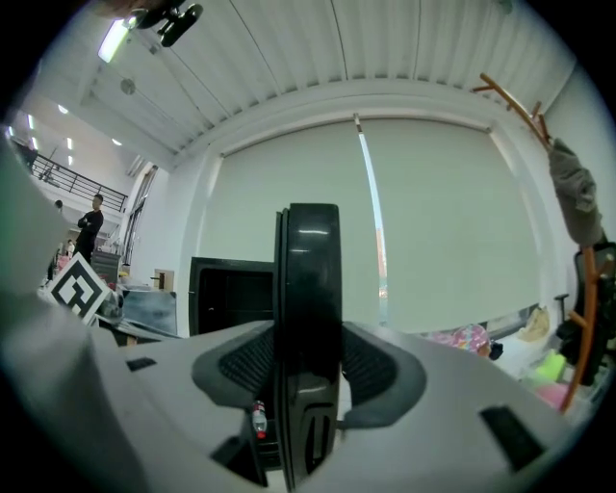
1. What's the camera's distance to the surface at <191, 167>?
153.8 cm
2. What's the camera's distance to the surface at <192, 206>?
132.4 cm
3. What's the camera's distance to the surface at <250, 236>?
122.3 cm
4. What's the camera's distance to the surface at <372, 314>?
85.8 cm
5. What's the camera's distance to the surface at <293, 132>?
138.0 cm
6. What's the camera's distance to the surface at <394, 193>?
95.5 cm
